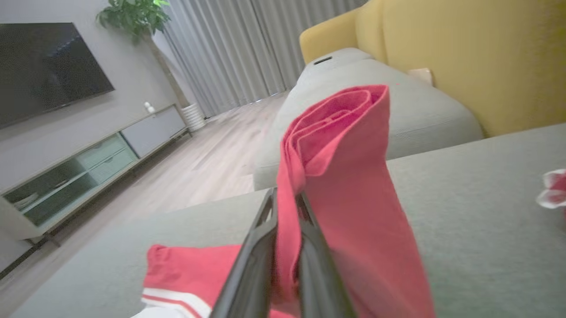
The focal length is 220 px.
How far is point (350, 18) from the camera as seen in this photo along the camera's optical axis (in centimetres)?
219.3

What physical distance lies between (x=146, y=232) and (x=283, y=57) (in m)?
3.49

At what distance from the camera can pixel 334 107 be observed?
5.05 inches

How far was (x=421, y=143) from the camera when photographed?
18.25 inches

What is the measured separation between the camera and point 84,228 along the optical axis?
1.62 metres

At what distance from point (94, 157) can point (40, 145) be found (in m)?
0.44

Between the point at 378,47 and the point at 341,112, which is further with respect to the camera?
the point at 378,47

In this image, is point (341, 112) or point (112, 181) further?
point (112, 181)

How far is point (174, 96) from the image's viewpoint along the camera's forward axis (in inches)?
130.70

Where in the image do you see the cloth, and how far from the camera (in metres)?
(353, 198), 0.121 metres

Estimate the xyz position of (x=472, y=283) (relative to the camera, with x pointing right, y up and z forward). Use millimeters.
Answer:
(137, -78, 153)

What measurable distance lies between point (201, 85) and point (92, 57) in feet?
5.60

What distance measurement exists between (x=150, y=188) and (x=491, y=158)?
209.5cm

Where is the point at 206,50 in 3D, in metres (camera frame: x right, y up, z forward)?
(-1.224, 2.005, 3.429)

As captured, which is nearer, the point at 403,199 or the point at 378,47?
the point at 403,199

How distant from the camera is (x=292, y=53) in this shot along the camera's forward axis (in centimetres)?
326.8

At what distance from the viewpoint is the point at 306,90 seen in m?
1.04

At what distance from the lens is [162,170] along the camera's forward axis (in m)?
2.17
